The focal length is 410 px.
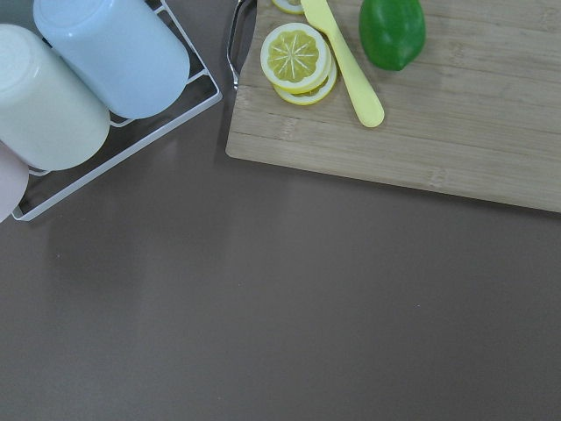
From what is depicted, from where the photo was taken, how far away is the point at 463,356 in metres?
0.35

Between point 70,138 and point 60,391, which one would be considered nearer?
point 70,138

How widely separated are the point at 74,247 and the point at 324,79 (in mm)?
283

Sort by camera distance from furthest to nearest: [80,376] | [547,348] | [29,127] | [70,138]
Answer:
[80,376], [547,348], [70,138], [29,127]

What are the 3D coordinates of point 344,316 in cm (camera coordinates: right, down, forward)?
(5.7, 9.2, 36.5)

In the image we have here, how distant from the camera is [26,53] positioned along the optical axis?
24.1cm

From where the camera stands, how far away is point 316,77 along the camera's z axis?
0.35 meters

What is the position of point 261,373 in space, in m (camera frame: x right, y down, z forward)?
(-0.017, 0.144, 0.367)

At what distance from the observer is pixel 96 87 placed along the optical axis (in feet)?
0.91

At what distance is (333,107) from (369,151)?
5.1 centimetres

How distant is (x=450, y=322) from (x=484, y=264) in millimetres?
59

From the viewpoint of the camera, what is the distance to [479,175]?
1.157ft

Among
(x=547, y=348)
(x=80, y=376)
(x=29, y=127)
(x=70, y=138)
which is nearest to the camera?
(x=29, y=127)

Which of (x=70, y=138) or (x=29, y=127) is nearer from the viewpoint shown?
(x=29, y=127)

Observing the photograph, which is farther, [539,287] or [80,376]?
[80,376]

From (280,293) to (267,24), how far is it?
250mm

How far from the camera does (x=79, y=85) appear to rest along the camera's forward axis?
0.909 feet

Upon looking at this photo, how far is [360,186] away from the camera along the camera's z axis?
0.37 metres

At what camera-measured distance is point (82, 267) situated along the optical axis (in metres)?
0.39

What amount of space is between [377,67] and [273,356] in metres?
0.28

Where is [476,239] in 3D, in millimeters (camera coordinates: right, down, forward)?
(173, 23, 360)

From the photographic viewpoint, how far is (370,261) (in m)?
0.37

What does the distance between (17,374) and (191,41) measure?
0.36m
